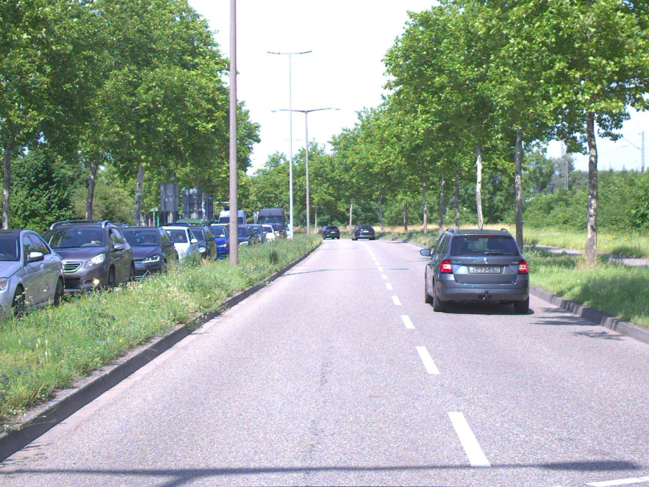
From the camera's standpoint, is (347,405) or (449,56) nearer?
(347,405)

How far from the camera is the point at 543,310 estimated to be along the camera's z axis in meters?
23.6

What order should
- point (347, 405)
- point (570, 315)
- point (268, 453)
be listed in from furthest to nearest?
1. point (570, 315)
2. point (347, 405)
3. point (268, 453)

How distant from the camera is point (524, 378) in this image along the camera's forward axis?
44.0ft

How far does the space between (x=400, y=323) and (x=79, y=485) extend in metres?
12.9

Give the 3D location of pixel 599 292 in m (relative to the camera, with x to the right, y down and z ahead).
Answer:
(4.86, 0.87, 24.51)

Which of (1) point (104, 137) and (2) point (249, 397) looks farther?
(1) point (104, 137)

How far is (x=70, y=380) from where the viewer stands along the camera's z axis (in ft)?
36.4

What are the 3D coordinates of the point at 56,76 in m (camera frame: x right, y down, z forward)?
(-8.92, -5.52, 46.36)

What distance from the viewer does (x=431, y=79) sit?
49.1 meters

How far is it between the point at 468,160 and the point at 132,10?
2423 centimetres

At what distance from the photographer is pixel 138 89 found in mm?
64067

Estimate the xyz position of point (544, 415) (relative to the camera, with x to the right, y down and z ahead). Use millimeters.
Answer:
(1699, 1319, 10687)

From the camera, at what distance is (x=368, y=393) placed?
12.0 metres

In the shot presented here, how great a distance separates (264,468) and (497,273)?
49.0 ft

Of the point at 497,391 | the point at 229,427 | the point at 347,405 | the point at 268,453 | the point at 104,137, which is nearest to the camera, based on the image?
the point at 268,453

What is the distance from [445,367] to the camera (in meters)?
14.2

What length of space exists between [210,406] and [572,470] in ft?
11.7

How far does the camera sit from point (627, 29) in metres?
31.9

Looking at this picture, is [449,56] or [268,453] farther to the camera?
[449,56]

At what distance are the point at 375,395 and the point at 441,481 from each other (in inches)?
155

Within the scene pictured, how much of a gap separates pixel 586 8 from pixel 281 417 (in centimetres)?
2366

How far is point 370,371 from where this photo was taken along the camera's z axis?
13.7m
